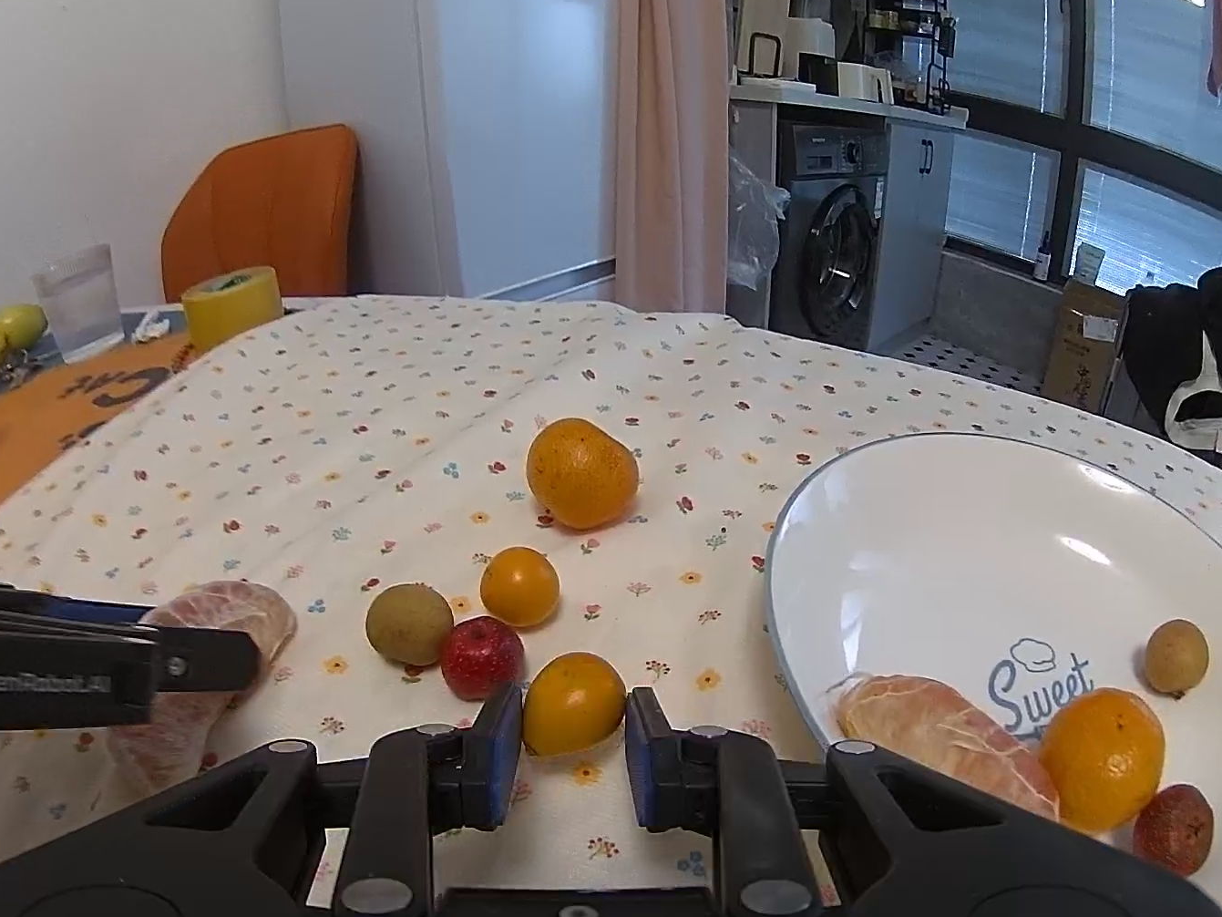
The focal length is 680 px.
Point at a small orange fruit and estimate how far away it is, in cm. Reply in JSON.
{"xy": [520, 580], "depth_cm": 21.7}
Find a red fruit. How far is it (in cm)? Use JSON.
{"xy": [485, 650], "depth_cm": 19.4}
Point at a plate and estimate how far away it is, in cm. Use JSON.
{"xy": [1011, 571], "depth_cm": 21.8}
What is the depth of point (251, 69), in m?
0.976
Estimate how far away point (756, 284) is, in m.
1.445
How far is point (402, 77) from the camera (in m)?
0.809
